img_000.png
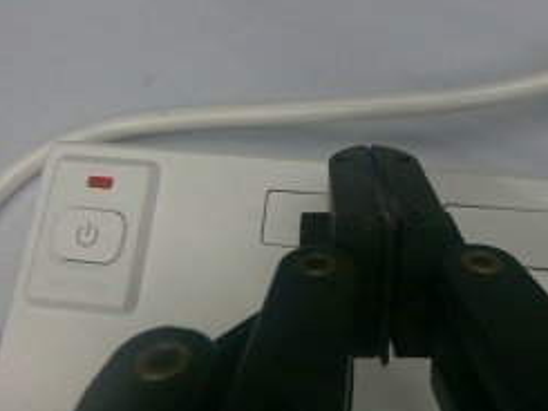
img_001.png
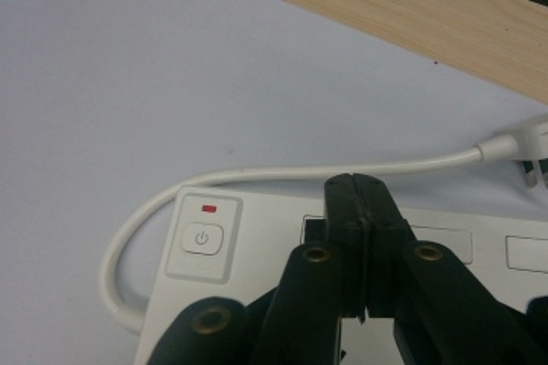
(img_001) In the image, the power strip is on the right.
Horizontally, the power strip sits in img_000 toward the left.
